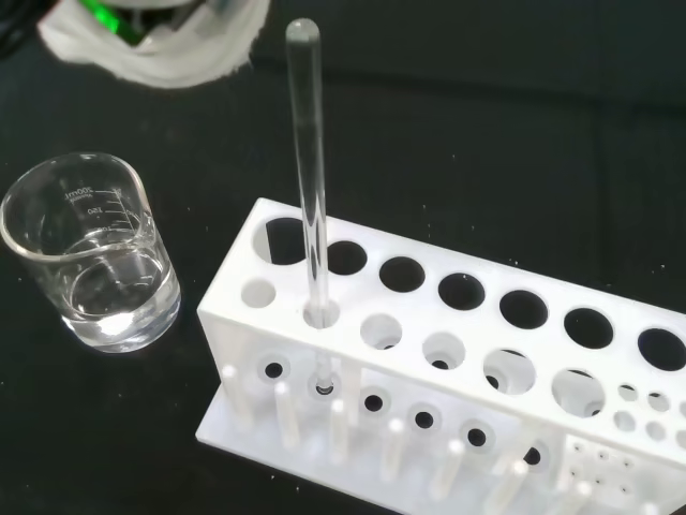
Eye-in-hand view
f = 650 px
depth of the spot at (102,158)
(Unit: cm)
33.3 centimeters.
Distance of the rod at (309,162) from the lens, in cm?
18.9 centimeters.
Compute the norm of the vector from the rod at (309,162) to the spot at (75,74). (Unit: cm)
39.5 centimeters.
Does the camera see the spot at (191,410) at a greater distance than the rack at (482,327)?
Yes.
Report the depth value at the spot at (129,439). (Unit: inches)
13.7 inches.
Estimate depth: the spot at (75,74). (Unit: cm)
51.1 centimeters.
